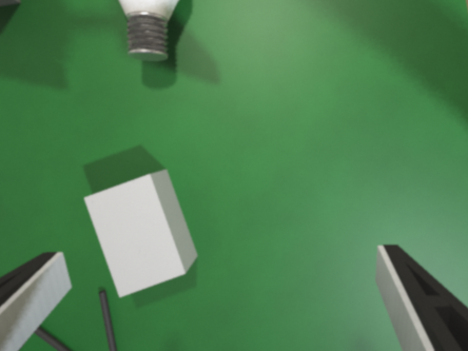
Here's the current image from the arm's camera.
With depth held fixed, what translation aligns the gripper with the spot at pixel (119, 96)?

left by 10.2 cm, then up by 2.8 cm

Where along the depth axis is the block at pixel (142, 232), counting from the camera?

approximately 20.9 cm

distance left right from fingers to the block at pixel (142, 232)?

left by 7.1 cm

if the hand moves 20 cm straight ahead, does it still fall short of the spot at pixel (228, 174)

no

